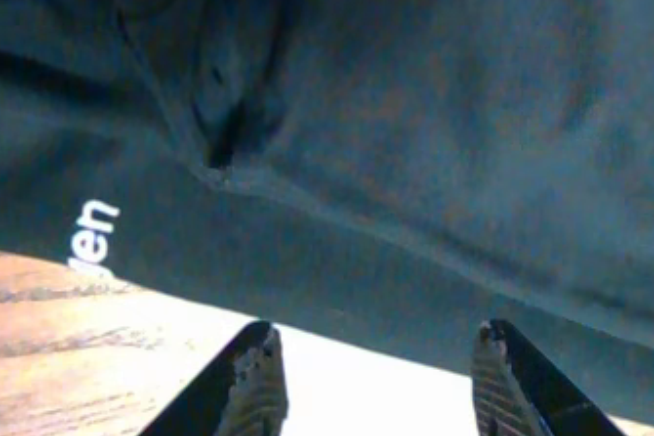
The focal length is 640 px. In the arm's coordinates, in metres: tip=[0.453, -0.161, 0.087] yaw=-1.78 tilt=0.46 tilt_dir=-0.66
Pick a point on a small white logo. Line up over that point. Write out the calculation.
Small white logo: pixel (90, 245)
Going straight down, the gripper lands at: (310, 230)
Offset right in the picture ≈ -0.060 m
Offset up in the picture ≈ -0.001 m
Picture right, in the arm's axes = (cos(yaw), sin(yaw)) = (cos(-1.78), sin(-1.78)) = (-0.208, -0.978)
Picture up, in the arm's axes = (-sin(yaw), cos(yaw)) = (0.978, -0.208)
Move = offset right * picture right + offset up * picture up = -0.060 * (-0.208, -0.978) + (-0.001) * (0.978, -0.208) = (0.012, 0.059) m
New position = tip + move = (0.453, -0.161) + (0.012, 0.059) = (0.465, -0.102) m
Distance to move = sqrt(0.012^2 + 0.059^2) = 0.060 m
Lined up before moving (within 0.02 m)? 0.060 >= 0.02, so no
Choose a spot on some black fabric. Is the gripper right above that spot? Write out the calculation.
Black fabric: pixel (364, 67)
Going straight down, the gripper lands at: (310, 230)
Offset right in the picture ≈ 0.015 m
Offset up in the picture ≈ 0.047 m
Picture right, in the arm's axes = (cos(yaw), sin(yaw)) = (cos(-1.78), sin(-1.78)) = (-0.208, -0.978)
Picture up, in the arm's axes = (-sin(yaw), cos(yaw)) = (0.978, -0.208)
Move = offset right * picture right + offset up * picture up = 0.015 * (-0.208, -0.978) + 0.047 * (0.978, -0.208) = (0.043, -0.024) m
New position = tip + move = (0.453, -0.161) + (0.043, -0.024) = (0.496, -0.185) m
Distance to move = sqrt(0.043^2 + (-0.024)^2) = 0.049 m
Lined up (within 0.02 m)? 0.049 >= 0.02, so no
